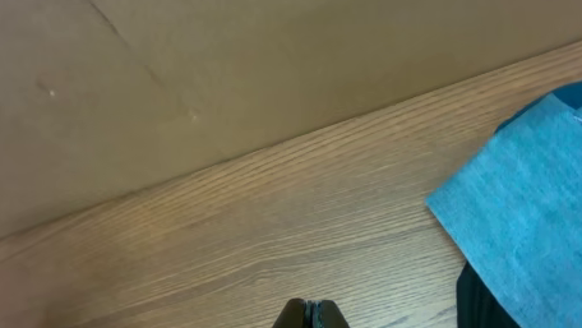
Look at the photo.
Would the spot at (227, 164) be farther from the viewpoint than the spot at (405, 298)?
=> yes
is the spot at (232, 178) behind the spot at (384, 229) depth-wise
=> yes
Let me know the depth of the spot at (447, 84). A rough figure will do.
=> ~0.53 m
Work out how far the spot at (497, 318) is from the camera's viewpoint. A rough figure will do.
=> ~0.38 m
What's the depth to the spot at (144, 220)? A rough figure will do.
=> ~0.58 m
